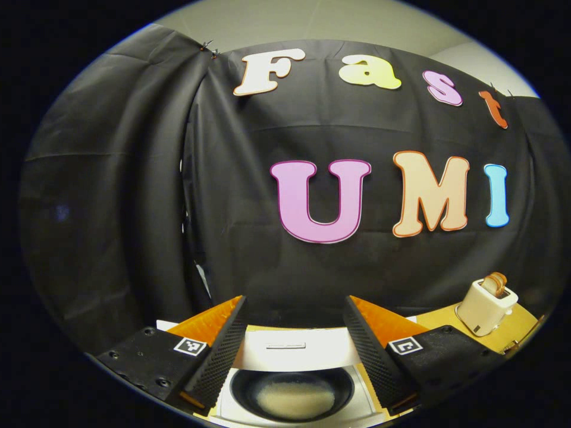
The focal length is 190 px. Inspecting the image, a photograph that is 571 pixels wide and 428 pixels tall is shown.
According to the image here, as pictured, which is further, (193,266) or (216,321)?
(193,266)

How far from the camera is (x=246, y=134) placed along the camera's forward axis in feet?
1.94

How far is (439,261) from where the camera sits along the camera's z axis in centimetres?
50.1

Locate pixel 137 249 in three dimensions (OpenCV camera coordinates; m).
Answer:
(-0.405, 0.106, 0.393)

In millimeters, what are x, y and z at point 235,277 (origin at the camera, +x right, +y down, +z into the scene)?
(-183, 257, 633)

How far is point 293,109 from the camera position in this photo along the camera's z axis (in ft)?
1.78

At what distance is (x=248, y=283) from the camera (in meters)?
0.64

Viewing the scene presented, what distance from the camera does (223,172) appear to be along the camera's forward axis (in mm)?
588

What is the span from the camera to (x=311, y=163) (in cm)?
56.2

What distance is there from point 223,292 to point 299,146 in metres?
0.65

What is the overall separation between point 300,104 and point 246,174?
32.5 centimetres

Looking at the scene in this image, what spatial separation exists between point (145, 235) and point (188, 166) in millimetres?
286

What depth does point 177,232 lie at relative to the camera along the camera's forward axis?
1.703 ft

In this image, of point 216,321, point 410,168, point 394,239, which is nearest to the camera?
point 216,321

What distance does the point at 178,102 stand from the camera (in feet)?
1.54

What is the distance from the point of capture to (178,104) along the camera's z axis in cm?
47.2

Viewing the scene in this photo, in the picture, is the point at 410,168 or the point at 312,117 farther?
the point at 312,117

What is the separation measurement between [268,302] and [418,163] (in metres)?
0.76

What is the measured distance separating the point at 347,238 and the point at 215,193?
44.6 centimetres

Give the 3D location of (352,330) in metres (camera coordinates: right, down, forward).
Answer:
(0.047, 0.097, 0.108)

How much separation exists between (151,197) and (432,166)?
0.86 m

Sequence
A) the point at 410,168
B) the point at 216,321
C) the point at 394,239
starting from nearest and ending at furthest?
the point at 216,321
the point at 410,168
the point at 394,239
